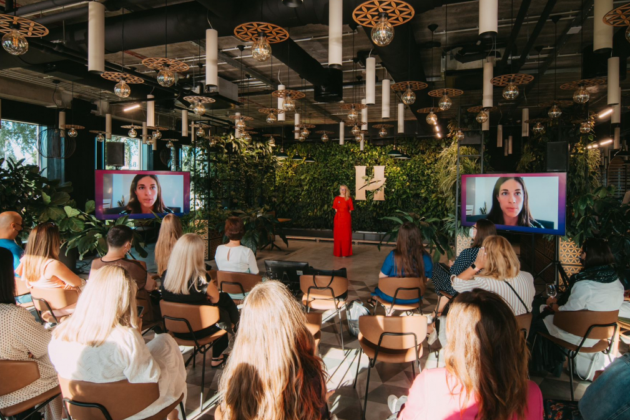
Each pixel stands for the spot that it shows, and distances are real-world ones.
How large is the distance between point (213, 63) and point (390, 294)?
266cm

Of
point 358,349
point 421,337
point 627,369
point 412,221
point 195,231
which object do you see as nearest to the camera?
point 627,369

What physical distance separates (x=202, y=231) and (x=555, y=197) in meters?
6.33

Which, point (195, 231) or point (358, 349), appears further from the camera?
point (195, 231)

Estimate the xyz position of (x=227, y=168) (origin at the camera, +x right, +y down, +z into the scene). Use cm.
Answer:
(-189, -90, 831)

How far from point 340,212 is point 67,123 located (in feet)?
20.9

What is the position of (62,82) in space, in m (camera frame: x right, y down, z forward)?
(-5.02, -2.55, 7.77)

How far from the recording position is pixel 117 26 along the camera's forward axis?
4.51m

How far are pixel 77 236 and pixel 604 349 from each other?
228 inches

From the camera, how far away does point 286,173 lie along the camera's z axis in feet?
42.8

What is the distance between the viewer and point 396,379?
125 inches

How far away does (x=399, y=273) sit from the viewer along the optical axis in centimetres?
376

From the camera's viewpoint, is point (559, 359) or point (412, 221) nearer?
point (559, 359)

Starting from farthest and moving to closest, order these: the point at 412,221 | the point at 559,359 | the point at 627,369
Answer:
the point at 412,221
the point at 559,359
the point at 627,369

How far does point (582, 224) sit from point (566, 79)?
4.39m

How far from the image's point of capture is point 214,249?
8296mm

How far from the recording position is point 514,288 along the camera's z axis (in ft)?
8.72

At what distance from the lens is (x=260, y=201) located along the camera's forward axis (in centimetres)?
1027

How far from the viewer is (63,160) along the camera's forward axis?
342 inches

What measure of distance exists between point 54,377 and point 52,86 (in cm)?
783

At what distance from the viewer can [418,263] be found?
3770mm

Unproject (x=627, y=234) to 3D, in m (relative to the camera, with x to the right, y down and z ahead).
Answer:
(3.55, 0.28, 4.13)

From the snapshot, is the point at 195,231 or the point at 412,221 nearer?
the point at 412,221
